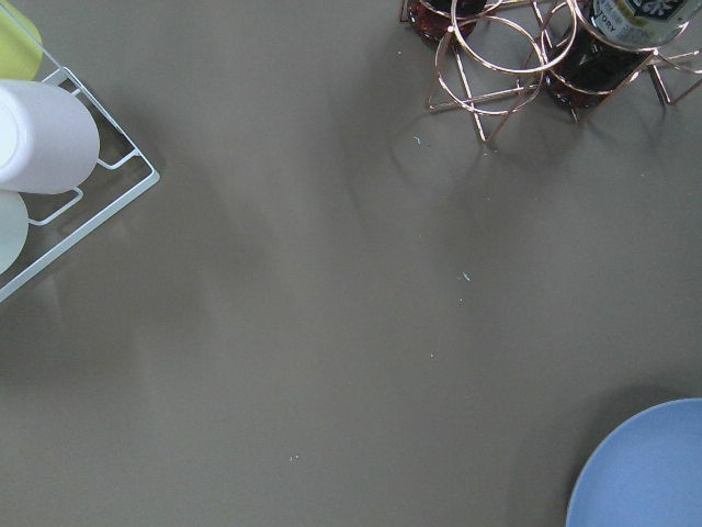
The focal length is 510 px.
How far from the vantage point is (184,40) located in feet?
1.52

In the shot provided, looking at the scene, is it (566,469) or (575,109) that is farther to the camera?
(575,109)

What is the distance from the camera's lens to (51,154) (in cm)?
30.9

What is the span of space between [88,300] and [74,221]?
69mm

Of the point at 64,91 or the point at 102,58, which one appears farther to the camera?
the point at 102,58

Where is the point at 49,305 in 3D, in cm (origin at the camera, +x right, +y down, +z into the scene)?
(-24.5, 3.2, 41.3)

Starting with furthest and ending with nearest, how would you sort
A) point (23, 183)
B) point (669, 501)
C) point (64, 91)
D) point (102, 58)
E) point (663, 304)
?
point (102, 58) → point (663, 304) → point (669, 501) → point (64, 91) → point (23, 183)

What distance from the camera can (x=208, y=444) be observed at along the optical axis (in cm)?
39.6

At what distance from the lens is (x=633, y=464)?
39.6cm

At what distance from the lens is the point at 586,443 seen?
15.91 inches

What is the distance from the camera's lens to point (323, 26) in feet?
1.54

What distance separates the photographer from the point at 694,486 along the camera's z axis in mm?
396

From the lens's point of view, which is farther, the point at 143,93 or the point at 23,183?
the point at 143,93

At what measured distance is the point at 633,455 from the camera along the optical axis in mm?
396

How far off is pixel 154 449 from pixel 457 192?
323mm

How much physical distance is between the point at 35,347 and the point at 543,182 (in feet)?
1.46

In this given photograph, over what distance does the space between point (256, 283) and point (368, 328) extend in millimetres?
99

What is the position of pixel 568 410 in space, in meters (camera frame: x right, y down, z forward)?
(0.174, 0.115, 0.409)

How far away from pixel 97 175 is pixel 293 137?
6.70 inches

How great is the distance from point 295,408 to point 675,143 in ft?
1.33

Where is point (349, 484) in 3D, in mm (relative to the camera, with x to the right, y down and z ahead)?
(-2, 168, 393)

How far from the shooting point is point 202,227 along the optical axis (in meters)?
0.43

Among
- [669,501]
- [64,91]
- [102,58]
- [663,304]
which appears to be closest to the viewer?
[64,91]
